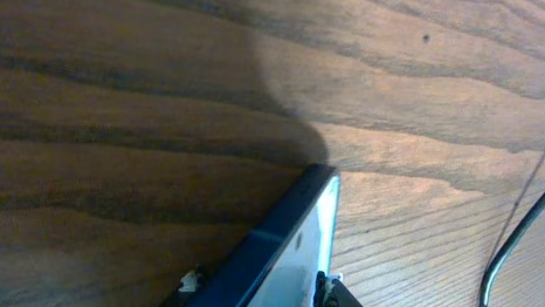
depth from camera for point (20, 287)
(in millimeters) Roughly 73 millimeters.
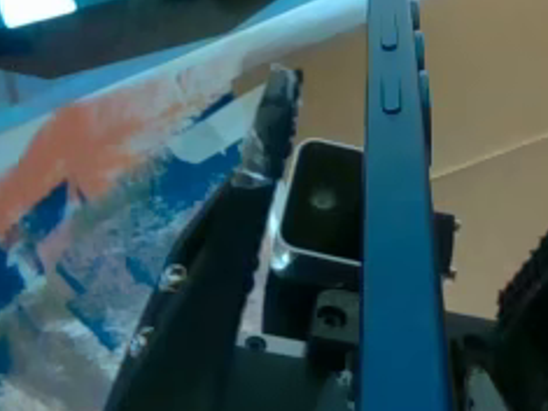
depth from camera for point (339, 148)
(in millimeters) Roughly 251 millimeters.
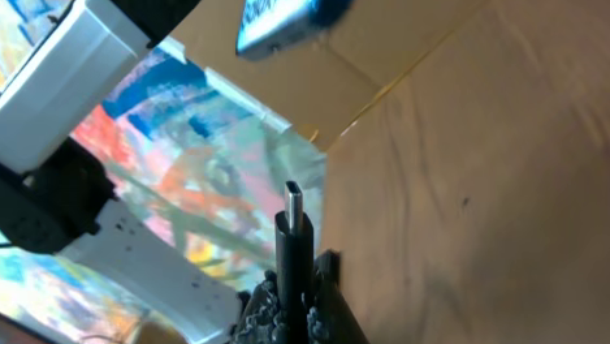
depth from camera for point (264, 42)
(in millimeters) Roughly 109 millimeters.
